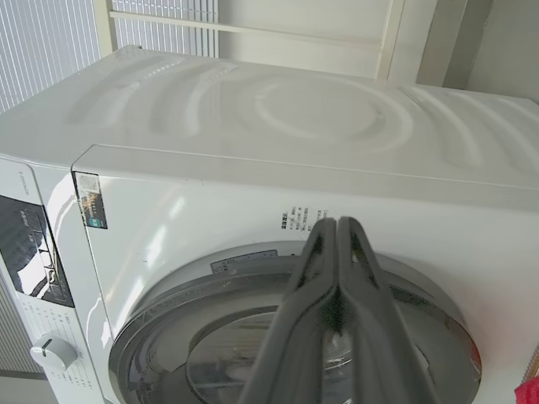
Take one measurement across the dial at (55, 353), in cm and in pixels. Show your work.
Real size ≈ 5.5 cm
Edge pixels: (40, 338), (69, 367)
Size in the image = √((69 - 40)² + (367 - 338)²) = 41 px
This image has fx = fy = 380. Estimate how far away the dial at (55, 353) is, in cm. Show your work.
Depth = focal length × real size / size in the image = 380 × 5.5 / 41 = 51.0 cm
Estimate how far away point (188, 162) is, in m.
0.410
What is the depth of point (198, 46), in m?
1.173
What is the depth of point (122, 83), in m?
0.555
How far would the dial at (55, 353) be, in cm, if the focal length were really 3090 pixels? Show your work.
Depth = focal length × real size / size in the image = 3090 × 5.5 / 41 = 414.5 cm
